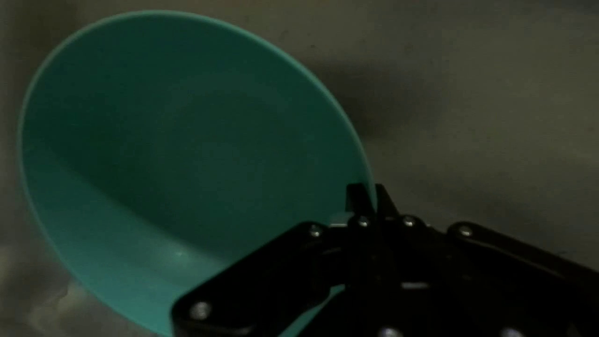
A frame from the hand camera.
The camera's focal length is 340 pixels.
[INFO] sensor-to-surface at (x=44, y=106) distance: 6.4 inches
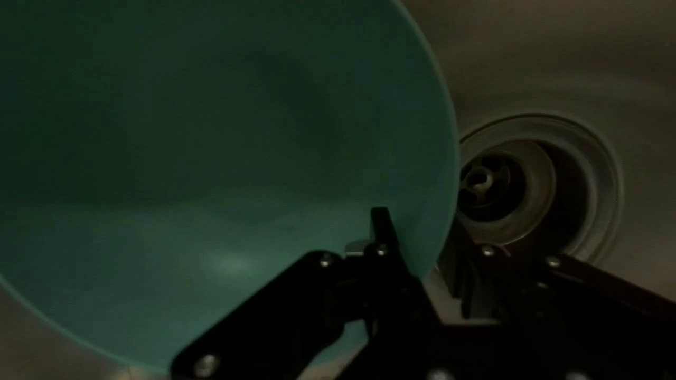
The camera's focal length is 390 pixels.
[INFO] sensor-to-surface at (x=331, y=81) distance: 6.7 inches
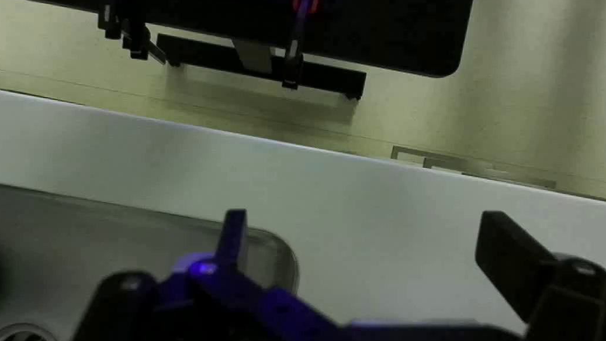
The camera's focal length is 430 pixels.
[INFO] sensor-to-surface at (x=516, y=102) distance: 59.7 inches
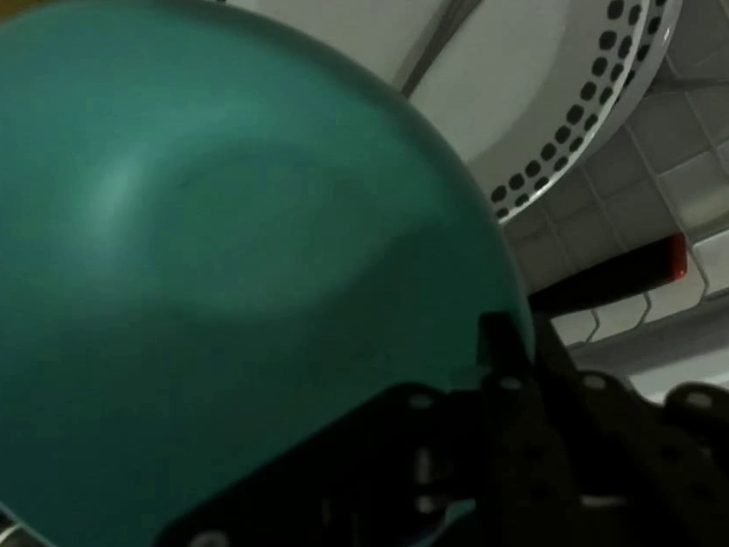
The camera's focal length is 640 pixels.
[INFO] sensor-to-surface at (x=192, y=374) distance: 8.9 inches
